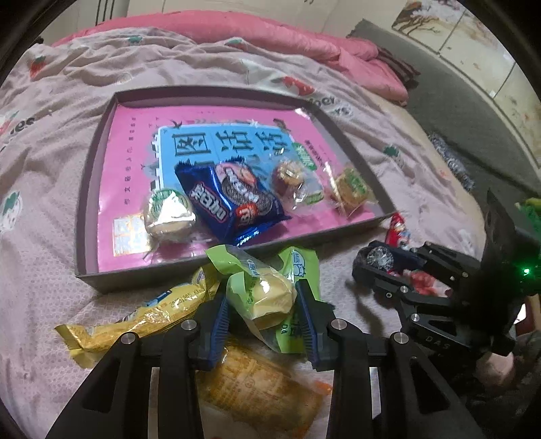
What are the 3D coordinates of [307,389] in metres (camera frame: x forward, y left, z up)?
(0.106, -0.027, -0.104)

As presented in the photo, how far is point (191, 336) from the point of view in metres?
0.071

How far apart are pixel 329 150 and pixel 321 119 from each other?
0.209 ft

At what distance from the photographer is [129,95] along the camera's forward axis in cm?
17.3

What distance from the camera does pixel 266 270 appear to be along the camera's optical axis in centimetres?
11.7

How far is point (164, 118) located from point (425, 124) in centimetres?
160.4

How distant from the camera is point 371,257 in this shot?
0.162 meters

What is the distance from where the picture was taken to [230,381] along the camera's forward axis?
0.093 m

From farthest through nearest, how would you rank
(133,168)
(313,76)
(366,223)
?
(313,76) > (366,223) > (133,168)

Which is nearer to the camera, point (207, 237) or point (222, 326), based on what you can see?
point (222, 326)

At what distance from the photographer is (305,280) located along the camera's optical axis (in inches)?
4.65

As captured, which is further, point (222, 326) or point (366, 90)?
point (366, 90)

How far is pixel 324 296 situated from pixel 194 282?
107 mm

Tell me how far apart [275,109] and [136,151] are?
0.214 metres

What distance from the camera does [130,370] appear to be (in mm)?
49

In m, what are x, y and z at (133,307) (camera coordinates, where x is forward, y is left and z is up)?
(0.107, 0.085, -0.049)

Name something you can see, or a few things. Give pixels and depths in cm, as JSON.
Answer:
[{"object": "dark-rimmed tray", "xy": [91, 189], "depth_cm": 11.7}, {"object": "blue cookie pack", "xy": [230, 203], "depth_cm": 12.9}, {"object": "orange pack", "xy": [257, 382], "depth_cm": 9.7}, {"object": "green wrapper", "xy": [270, 301], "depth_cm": 10.5}, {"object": "silver round cake", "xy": [169, 213], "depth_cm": 12.4}, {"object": "long yellow pack", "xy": [142, 317], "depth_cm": 9.0}]

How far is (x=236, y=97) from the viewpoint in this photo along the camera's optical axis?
247 millimetres
